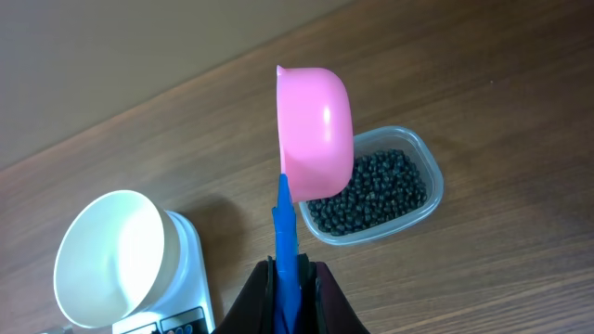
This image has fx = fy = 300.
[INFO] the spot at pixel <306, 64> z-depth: 52.4 centimetres
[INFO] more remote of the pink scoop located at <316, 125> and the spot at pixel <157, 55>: the spot at pixel <157, 55>
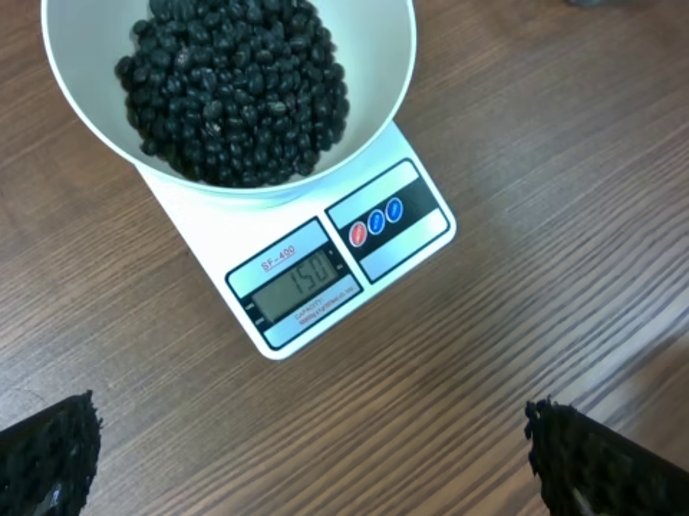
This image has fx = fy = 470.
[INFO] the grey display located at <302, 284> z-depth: 28.3 centimetres
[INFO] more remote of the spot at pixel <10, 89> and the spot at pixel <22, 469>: the spot at pixel <10, 89>
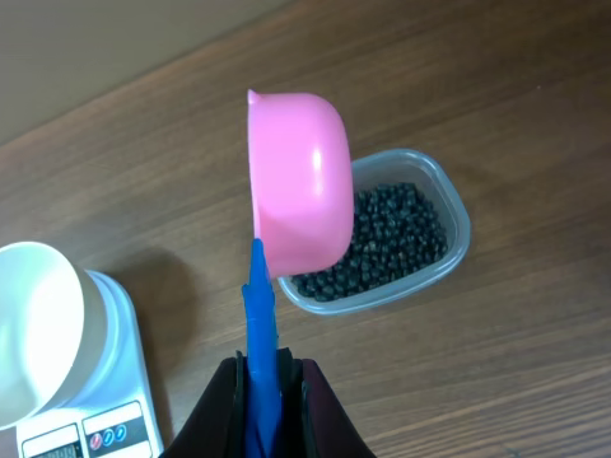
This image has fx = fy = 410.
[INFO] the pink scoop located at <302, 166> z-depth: 13.0 centimetres
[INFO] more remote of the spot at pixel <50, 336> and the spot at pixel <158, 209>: the spot at pixel <158, 209>
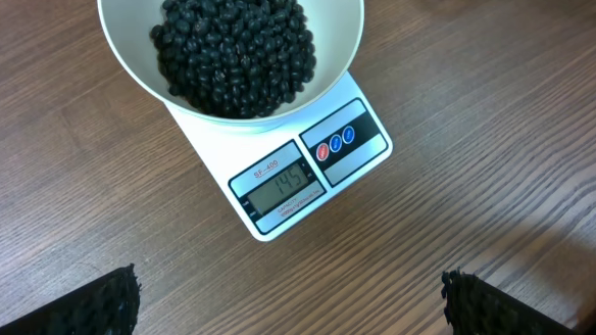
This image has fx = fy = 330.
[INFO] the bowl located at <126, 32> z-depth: 22.0 centimetres
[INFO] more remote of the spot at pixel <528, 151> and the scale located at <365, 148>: the spot at pixel <528, 151>
